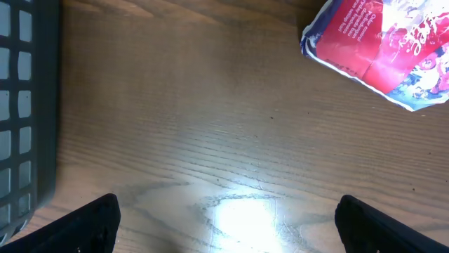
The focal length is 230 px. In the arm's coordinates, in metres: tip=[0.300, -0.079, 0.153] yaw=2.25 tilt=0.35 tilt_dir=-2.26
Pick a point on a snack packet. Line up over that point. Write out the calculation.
Snack packet: pixel (377, 39)
Going straight down, the gripper lands at: (235, 140)
Error right in the picture ≈ 0.112 m
Error up in the picture ≈ 0.093 m
Picture right, in the arm's axes = (cos(yaw), sin(yaw)) = (cos(2.25), sin(2.25)) = (-0.628, 0.778)
Picture up, in the arm's axes = (-sin(yaw), cos(yaw)) = (-0.778, -0.628)
Move = error right × picture right + error up × picture up = 0.112 × (-0.628, 0.778) + 0.093 × (-0.778, -0.628) = (-0.143, 0.029) m
New position = tip + move = (0.300, -0.079) + (-0.143, 0.029) = (0.157, -0.050) m
Distance to move = √((-0.143)² + 0.029²) = 0.146 m
Lined up to begin with (within 0.02 m)? 0.146 ≥ 0.02, so no
